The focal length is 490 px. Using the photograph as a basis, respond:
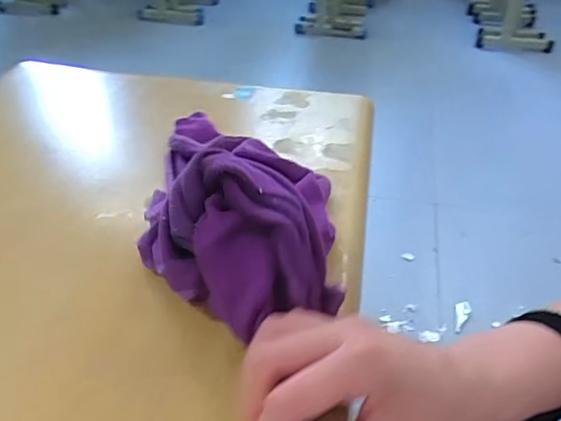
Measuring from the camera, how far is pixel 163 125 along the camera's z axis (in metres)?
0.552

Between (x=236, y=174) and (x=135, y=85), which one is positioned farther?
(x=135, y=85)

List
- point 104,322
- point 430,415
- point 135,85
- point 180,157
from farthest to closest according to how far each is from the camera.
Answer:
point 135,85, point 180,157, point 104,322, point 430,415

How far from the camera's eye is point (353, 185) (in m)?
0.404

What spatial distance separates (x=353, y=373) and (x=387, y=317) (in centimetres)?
109.3

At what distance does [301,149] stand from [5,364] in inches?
10.71

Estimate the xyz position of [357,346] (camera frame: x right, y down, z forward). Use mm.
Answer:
(34, 59, 210)

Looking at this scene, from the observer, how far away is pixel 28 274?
333 mm

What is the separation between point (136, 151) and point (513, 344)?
1.532 feet

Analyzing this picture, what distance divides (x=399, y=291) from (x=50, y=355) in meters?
1.227

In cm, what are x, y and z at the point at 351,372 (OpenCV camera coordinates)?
(3.0, 6.7, 20.1)

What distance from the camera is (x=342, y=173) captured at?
0.413 m

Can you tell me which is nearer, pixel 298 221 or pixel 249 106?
pixel 298 221

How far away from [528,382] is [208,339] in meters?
0.174

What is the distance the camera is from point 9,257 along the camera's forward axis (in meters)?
0.343

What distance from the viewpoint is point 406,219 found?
1651mm

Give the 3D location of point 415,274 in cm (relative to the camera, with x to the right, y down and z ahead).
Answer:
(40.0, 18.8, 141.9)

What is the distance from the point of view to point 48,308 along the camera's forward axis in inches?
12.27

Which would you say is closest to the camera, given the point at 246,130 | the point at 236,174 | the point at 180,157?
the point at 236,174

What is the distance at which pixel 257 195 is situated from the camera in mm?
273

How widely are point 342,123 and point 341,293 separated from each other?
0.766ft

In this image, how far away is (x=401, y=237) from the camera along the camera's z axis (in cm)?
153.8

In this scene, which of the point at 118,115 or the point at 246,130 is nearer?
the point at 246,130
